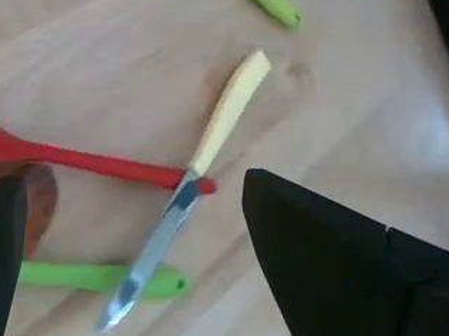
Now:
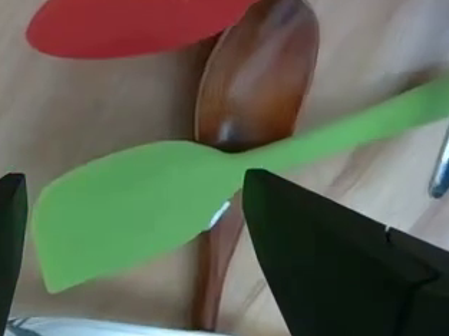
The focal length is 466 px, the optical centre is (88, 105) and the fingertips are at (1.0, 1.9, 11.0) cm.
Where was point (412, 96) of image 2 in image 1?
[106, 268]
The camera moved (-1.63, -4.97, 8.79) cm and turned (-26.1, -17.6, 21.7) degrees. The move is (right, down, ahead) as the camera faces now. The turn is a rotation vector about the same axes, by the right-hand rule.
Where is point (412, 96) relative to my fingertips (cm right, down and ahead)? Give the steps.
Same point in image 1: (106, 268)
Lens distortion: small
Without the rotation = (106, 268) rotated by (26.1, 17.6, -21.7) degrees = (272, 9)
Parallax in x = 272 - 412 = -140 px
Pixels from centre = 272 - 88 = 184 px
Depth = (focal length * move right - pixels from centre * move ahead) / parallax = (466 * (-1.63) - 184 * 8.79) / (-140) = (-759.58 - 1617.36) / (-140) = -2376.94 / (-140) = 17.0 cm
Right of the camera ~ 12.0 cm
Down from the camera ~ -0.3 cm
Offset = (right, down, depth) - fingertips = (12.0, -0.3, 17.0) - (1.0, 1.9, 11.0) = (11.0, -2.2, 6.0) cm
Between the fingers? no
